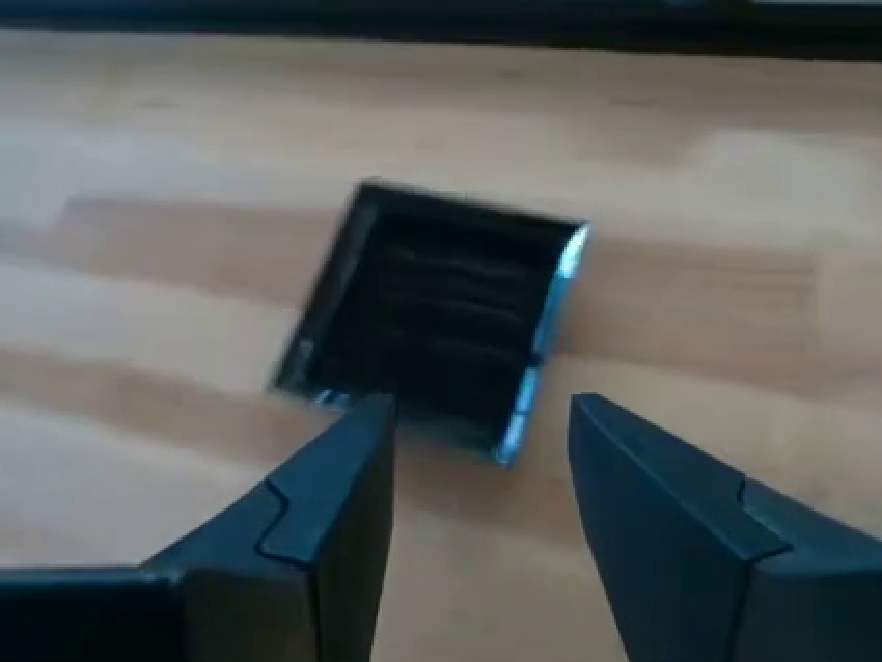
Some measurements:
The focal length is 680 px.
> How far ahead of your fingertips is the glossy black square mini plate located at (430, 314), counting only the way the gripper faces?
about 0.068 m
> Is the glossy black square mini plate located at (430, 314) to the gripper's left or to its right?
left
